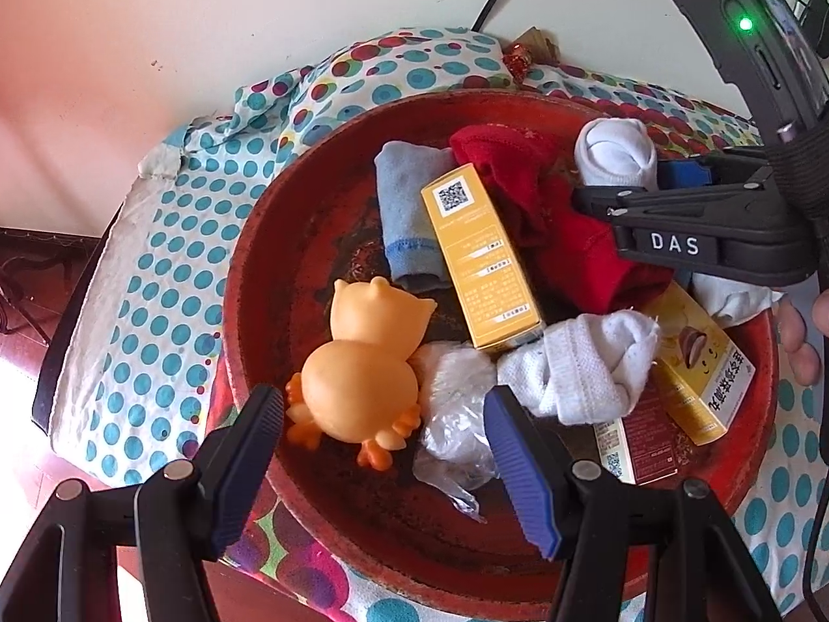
Question: Which word wrongly describes where the loose white sock near 581,364 is relative to the orange toy duck near 363,367, left or right?
Answer: left

Question: Which half of the photo would a careless crop have to discard to lose the part of the red tray near 258,237, right or left?
Answer: left

Question: Assuming x increases rightward, does the loose white sock near 581,364 have a larger x-coordinate than the image's centre pixel?
Answer: yes

